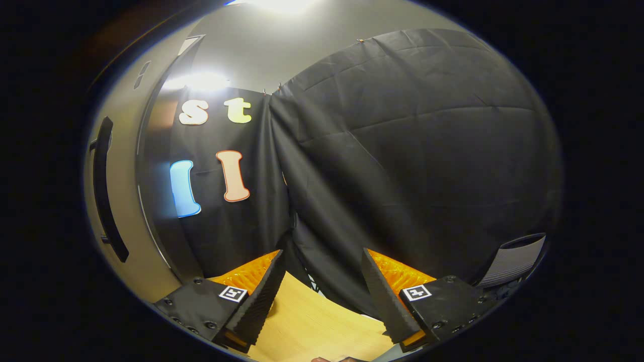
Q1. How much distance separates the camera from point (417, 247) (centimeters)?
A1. 50.2 cm

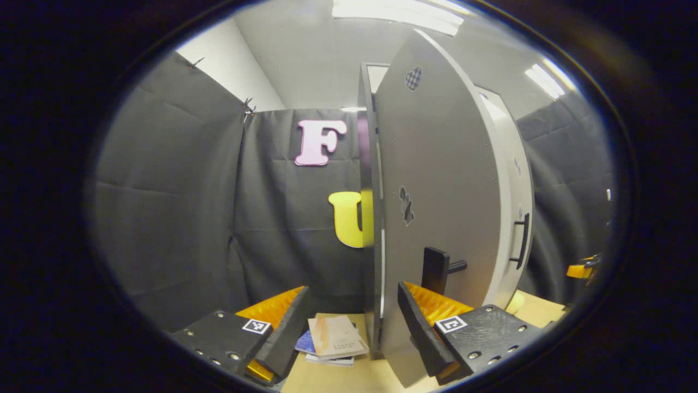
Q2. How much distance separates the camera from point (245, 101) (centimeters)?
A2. 88.3 cm

